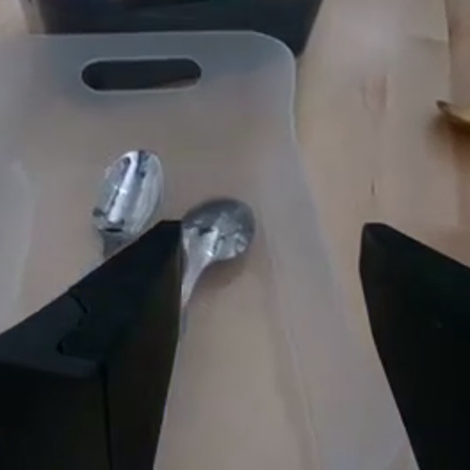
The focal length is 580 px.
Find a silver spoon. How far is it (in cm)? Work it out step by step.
Position in the image: (123, 212)
Edges: (98, 195), (153, 212)
Size in pixels = √((153 − 98)² + (212 − 195)²) = 58 px
Actual size ≈ 2.8 cm
Depth = focal length × actual size / size in pixels = 580 × 2.8 / 58 = 28.0 cm
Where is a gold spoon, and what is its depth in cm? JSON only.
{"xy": [463, 116], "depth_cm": 35.0}
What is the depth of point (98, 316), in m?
0.068
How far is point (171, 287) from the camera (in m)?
0.090
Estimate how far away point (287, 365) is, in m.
0.233
